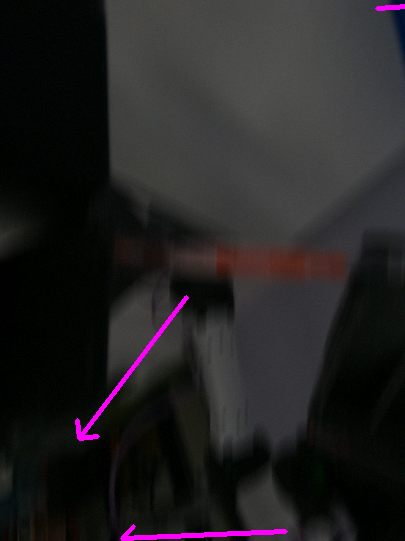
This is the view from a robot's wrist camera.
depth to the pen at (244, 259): 12.3 cm
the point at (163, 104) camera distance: 38.1 cm
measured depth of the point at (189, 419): 354.7 cm
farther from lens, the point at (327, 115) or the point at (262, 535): the point at (327, 115)
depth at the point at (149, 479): 409.7 cm
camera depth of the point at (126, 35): 31.7 cm
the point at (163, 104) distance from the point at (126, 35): 7.9 cm
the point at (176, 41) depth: 33.7 cm
